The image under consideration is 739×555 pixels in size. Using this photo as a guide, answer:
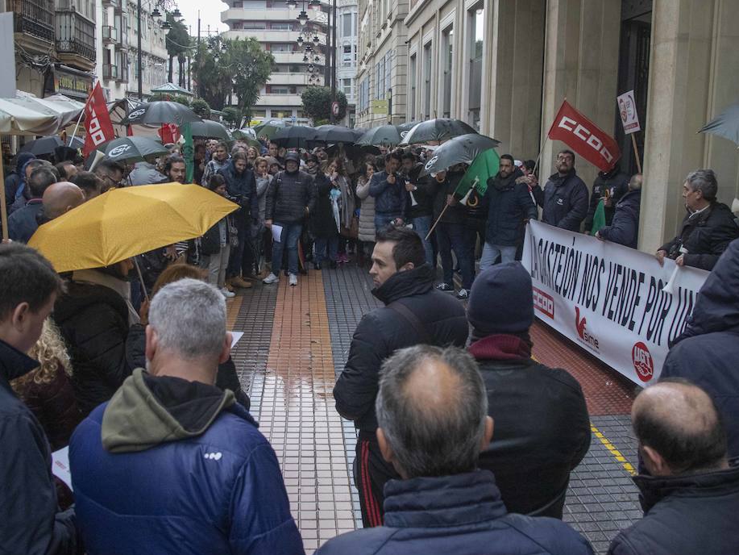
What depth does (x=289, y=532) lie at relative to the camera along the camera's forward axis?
6.60 feet

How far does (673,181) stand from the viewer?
7.95 metres

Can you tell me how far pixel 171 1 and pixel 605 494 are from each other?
75.9 metres

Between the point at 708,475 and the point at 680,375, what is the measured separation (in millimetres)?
893

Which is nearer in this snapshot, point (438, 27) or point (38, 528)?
point (38, 528)

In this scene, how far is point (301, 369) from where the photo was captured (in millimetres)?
7783

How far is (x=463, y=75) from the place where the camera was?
748 inches

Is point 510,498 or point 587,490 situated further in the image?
point 587,490

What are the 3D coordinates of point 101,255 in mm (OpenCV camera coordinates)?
(-1288, -107, 3822)

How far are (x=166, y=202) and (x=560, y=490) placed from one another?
103 inches

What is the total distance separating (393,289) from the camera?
372 centimetres

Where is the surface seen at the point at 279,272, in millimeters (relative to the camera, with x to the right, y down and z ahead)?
(-1391, -84, 12344)

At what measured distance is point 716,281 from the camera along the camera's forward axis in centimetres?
290

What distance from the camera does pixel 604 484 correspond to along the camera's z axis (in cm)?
529

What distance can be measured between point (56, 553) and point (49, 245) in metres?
2.04

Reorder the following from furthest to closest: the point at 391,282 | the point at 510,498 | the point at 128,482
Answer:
1. the point at 391,282
2. the point at 510,498
3. the point at 128,482

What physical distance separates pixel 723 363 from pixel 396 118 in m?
28.9

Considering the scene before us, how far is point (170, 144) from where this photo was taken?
1702 centimetres

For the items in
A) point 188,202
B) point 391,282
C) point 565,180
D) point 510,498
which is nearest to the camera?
point 510,498

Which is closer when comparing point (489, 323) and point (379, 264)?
point (489, 323)

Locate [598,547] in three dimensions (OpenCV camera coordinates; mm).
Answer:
(1238, 1458, 4446)

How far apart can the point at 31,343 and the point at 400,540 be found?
1.38 meters

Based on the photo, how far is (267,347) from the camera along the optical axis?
28.0ft
